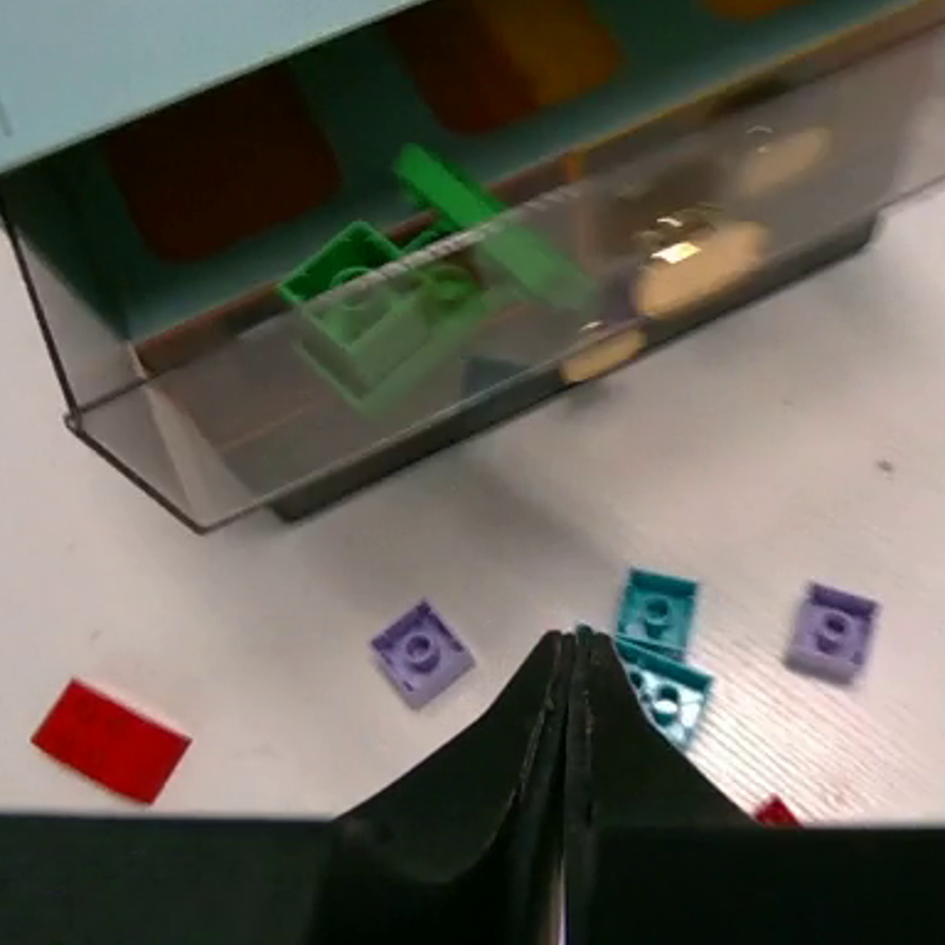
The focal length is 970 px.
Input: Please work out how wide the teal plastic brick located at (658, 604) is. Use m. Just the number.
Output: 0.031
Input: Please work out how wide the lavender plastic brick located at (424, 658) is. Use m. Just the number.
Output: 0.033
